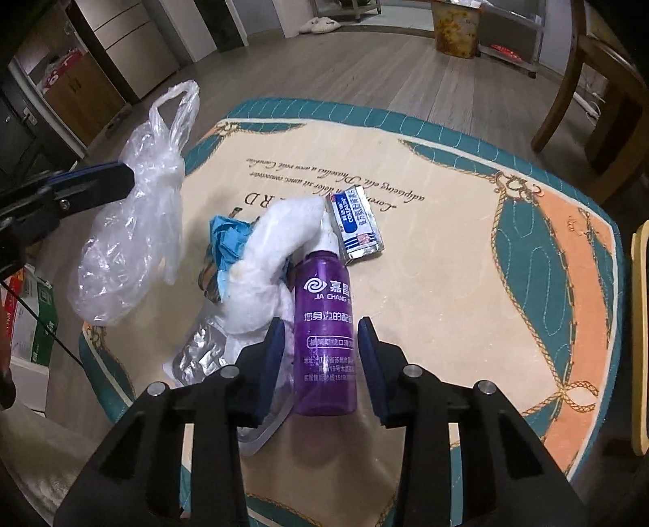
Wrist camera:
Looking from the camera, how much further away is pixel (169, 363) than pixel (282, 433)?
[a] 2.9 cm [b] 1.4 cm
[a]
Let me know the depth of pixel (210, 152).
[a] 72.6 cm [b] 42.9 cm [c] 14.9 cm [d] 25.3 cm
[d]
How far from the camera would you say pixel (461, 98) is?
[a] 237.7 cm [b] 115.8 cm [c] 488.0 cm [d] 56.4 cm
[d]
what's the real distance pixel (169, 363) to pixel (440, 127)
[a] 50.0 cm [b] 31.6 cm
[b]
